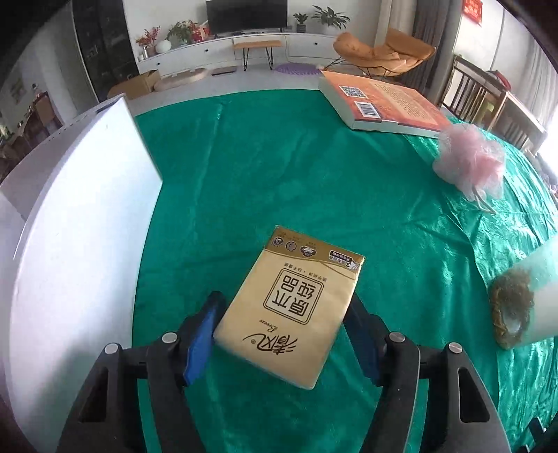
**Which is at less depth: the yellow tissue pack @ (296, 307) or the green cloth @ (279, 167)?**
the yellow tissue pack

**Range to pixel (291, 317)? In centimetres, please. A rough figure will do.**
roughly 9cm

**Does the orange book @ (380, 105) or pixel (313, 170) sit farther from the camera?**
the orange book @ (380, 105)

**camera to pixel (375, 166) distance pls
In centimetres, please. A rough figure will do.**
roughly 19cm

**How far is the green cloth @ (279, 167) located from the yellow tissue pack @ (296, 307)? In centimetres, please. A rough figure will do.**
roughly 13cm

